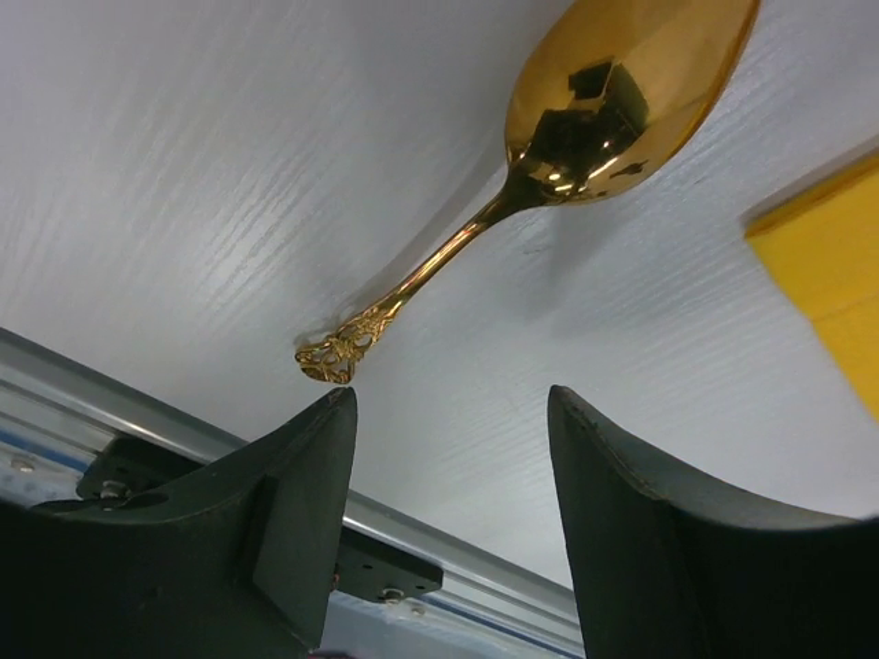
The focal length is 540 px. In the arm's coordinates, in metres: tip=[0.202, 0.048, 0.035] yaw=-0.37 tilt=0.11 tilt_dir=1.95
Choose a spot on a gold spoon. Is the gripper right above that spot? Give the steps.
Gold spoon: at (624, 78)
Going straight down, the gripper lands at: (456, 332)
Offset right in the picture ≈ 0.033 m
Offset up in the picture ≈ 0.081 m
Picture right, in the arm's axes = (cos(yaw), sin(yaw)) = (cos(-0.37), sin(-0.37)) = (0.932, -0.362)
Picture up, in the arm's axes = (-sin(yaw), cos(yaw)) = (0.362, 0.932)
Move = offset right × picture right + offset up × picture up = 0.033 × (0.932, -0.362) + 0.081 × (0.362, 0.932) = (0.060, 0.064) m
Target = tip + move = (0.202, 0.048) + (0.060, 0.064) = (0.262, 0.112) m
Length of the move = √(0.060² + 0.064²) = 0.088 m
Lined up (within 0.02 m)? 0.088 ≥ 0.02, so no
